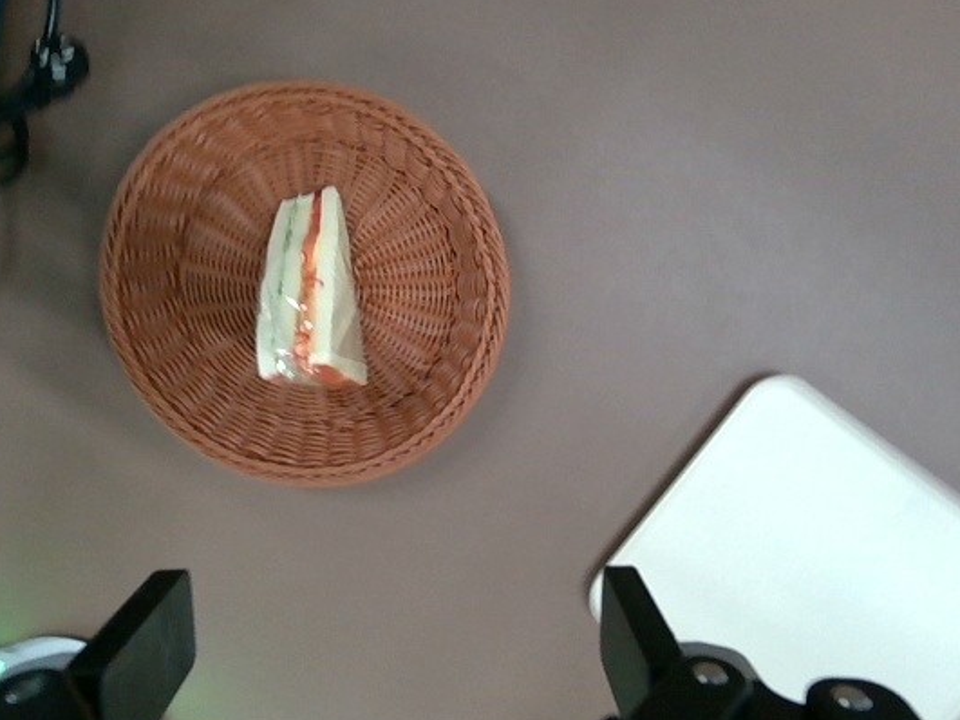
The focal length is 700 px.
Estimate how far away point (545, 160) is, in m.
0.539
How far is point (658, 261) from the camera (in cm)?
55.6
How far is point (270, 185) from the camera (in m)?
0.523
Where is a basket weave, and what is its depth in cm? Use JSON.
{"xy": [199, 196], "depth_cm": 52.4}
